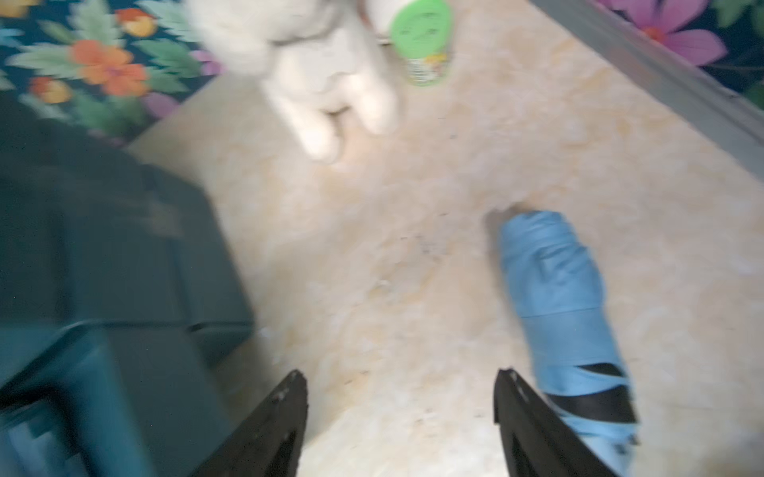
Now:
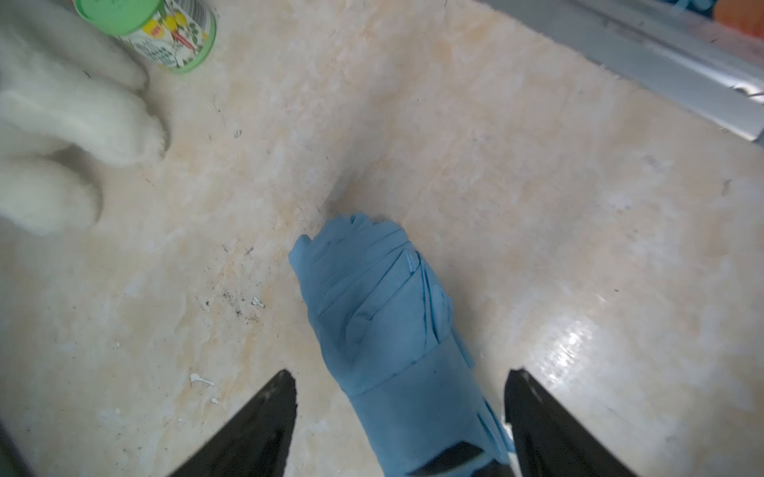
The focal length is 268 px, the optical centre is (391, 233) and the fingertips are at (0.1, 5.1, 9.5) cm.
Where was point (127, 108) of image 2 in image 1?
[395, 101]
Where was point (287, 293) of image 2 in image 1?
[466, 250]
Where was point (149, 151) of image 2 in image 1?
[390, 130]
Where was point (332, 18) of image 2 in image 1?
[541, 82]
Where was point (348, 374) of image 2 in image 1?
[547, 299]
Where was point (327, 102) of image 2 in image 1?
[525, 135]
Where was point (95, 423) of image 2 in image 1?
[303, 288]
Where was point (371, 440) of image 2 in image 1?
[541, 345]
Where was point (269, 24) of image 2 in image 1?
[492, 73]
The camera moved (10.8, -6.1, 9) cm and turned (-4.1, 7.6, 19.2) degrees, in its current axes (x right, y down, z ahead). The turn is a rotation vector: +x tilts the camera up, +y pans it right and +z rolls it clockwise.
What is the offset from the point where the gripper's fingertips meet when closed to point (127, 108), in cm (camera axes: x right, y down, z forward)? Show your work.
Match in image 1: (395, 101)
Lens distortion: small
Corrected for the turn = (395, 101) rotated by (4.1, -7.6, -19.2) degrees = (310, 86)
Disparity in x = 310 − 127 = 183 px
Pixels from centre = 310 − 391 = -81 px
Depth = (focal length × move right − pixels from centre × move ahead) / disparity = (268 × 10.8 − (-81) × 9) / 183 = (2894.4 − (-729)) / 183 = 3623.4 / 183 = 19.8 cm
Right of the camera ≈ -19.6 cm
Down from the camera ≈ -8.7 cm
From the fingertips = (right, down, depth) − fingertips = (-19.6, -8.7, 19.8) − (0.1, 5.1, 9.5) = (-19.7, -13.8, 10.3) cm
If I closed now, would that point be between the fingertips? no
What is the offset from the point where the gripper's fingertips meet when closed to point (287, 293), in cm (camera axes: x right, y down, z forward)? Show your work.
Match in image 1: (466, 250)
Lens distortion: small
Corrected for the turn = (466, 250) rotated by (4.1, -7.6, -19.2) degrees = (428, 212)
Disparity in x = 428 − 287 = 141 px
Pixels from centre = 428 − 391 = 37 px
Depth = (focal length × move right − pixels from centre × move ahead) / disparity = (268 × 10.8 − 37 × 9) / 141 = (2894.4 − 333) / 141 = 2561.4 / 141 = 18.2 cm
Right of the camera ≈ -7.1 cm
Down from the camera ≈ 3.8 cm
From the fingertips = (right, down, depth) − fingertips = (-7.1, 3.8, 18.2) − (0.1, 5.1, 9.5) = (-7.2, -1.3, 8.7) cm
If I closed now, would that point be between the fingertips? no
